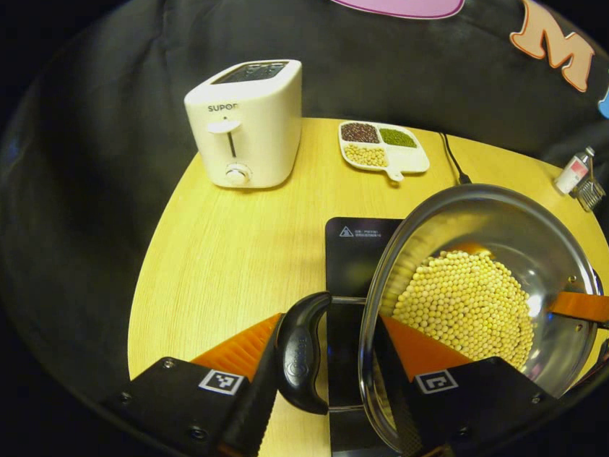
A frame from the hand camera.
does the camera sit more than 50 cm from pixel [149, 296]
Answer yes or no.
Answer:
No.
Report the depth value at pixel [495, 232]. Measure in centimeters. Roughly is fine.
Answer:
16 cm.
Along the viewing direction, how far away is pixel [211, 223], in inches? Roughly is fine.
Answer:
11 in.
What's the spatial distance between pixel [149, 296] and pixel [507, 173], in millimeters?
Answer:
685 mm.
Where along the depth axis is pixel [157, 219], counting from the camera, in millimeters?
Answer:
481 mm.
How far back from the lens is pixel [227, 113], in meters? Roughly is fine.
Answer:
0.20 m.
